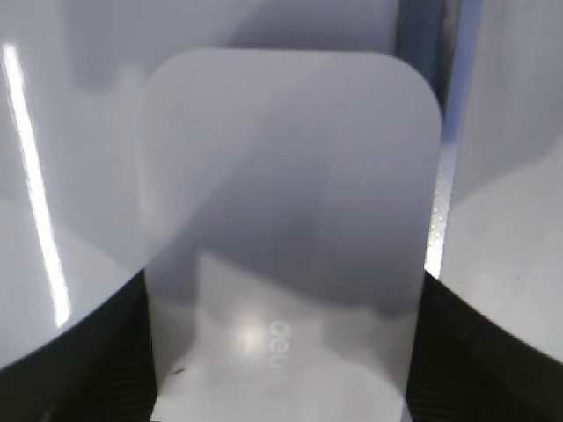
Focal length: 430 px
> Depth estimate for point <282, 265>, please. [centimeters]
9.1
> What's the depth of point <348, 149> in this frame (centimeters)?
8.4
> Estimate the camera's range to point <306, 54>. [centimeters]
8.1
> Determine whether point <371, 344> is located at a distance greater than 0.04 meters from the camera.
Yes
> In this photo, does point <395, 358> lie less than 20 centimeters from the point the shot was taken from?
Yes
